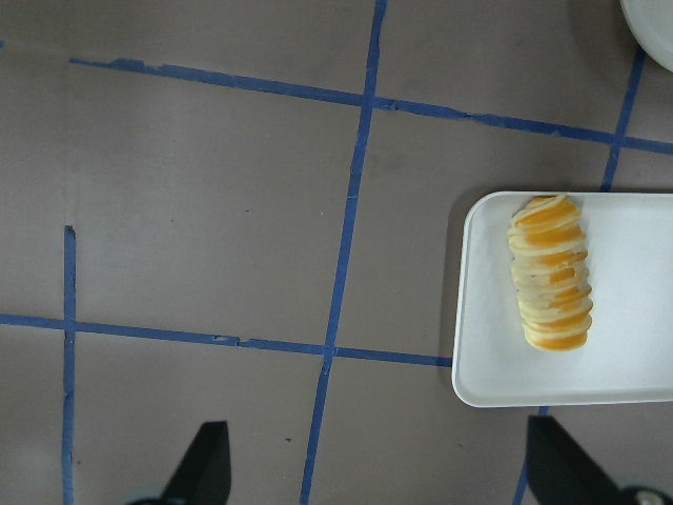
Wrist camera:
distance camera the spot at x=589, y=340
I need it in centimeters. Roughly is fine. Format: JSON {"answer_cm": 49}
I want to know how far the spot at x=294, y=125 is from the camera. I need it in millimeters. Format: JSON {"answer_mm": 425}
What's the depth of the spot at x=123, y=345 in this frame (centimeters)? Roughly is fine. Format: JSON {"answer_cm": 46}
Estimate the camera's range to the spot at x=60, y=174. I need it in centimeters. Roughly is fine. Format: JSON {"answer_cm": 42}
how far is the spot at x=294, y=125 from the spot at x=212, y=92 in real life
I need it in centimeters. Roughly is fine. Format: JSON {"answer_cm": 7}
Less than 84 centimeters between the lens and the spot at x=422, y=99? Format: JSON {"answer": true}
